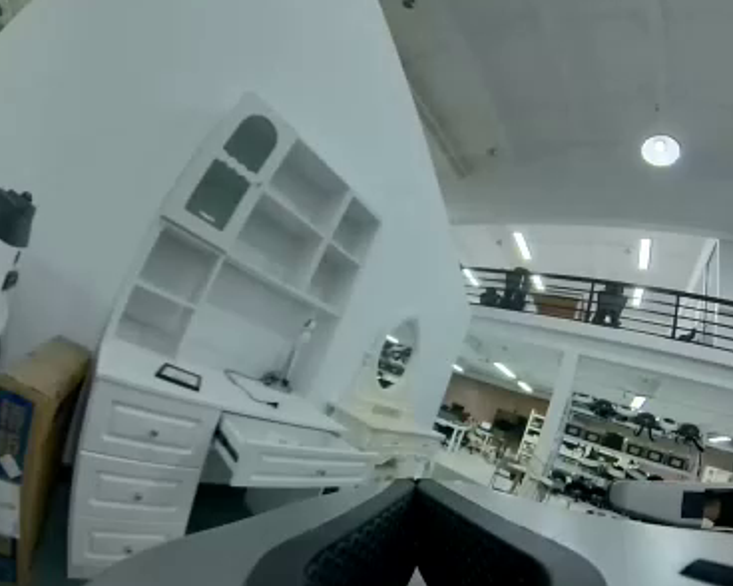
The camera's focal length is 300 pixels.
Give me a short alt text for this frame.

White desk with hutch in a large indoor workspace

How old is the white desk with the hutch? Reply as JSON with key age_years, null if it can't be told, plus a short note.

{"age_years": null, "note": "can't tell the desk's age from the photo"}

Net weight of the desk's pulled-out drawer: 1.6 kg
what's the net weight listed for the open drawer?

1.6 kg

i need the depth for the desk seen at (158,415)
[meters] Round it. Leave out the unit.

0.8

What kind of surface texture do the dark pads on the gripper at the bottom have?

The dark gripper pads have a bumpy, textured surface.

